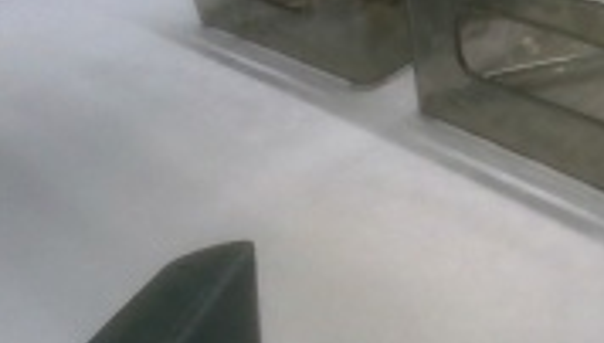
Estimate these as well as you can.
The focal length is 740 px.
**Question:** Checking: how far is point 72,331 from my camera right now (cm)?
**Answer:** It's 26.9 cm away.

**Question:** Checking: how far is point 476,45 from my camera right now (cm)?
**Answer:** It's 29.1 cm away.

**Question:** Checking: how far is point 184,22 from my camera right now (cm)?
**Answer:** It's 47.2 cm away.

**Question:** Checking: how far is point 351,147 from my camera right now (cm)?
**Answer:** It's 33.2 cm away.

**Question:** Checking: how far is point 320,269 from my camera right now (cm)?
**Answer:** It's 27.1 cm away.

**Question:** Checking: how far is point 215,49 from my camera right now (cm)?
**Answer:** It's 43.4 cm away.

